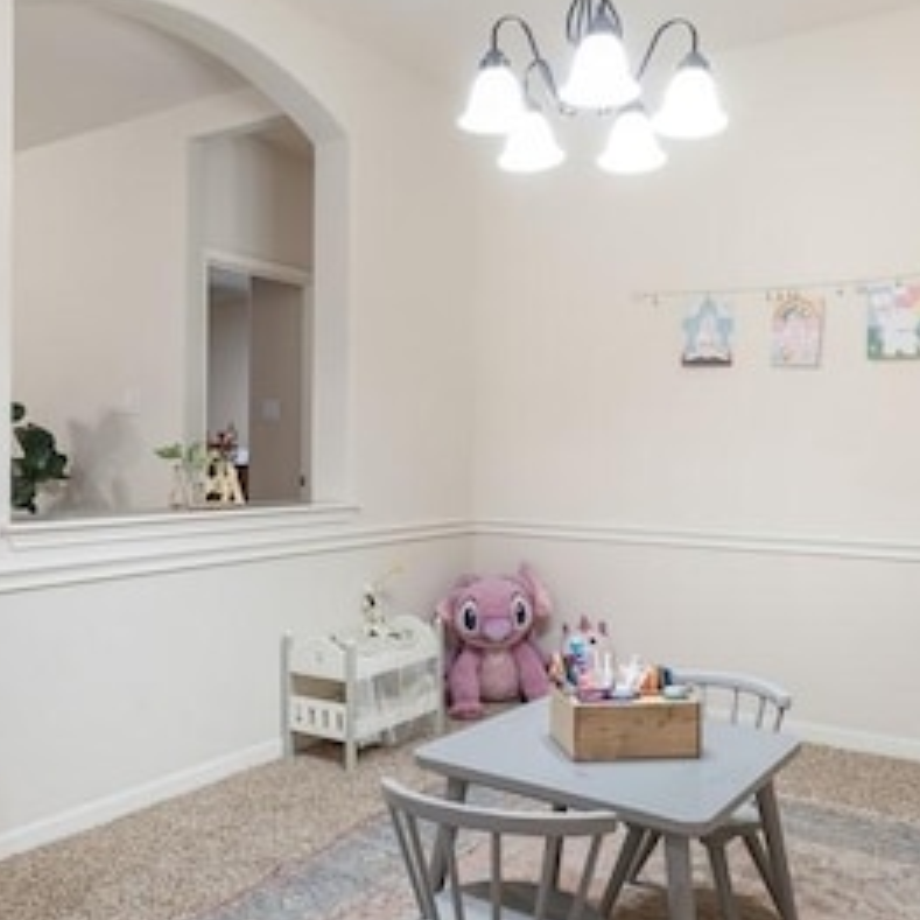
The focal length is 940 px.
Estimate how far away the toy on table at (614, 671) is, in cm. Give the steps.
Edges: (551, 674), (670, 674)
True span ≈ 25.2 cm
Span in pixels = 670 − 551 = 119 px
Depth = focal length × true span ÷ span in pixels = 940 × 25.2 ÷ 119 = 199.1 cm
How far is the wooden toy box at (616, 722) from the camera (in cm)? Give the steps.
Edges: (548, 725), (702, 731)
True span ≈ 31.0 cm
Span in pixels = √((702 − 548)² + (731 − 725)²) = 154 px
Depth = focal length × true span ÷ span in pixels = 940 × 31.0 ÷ 154 = 189.2 cm
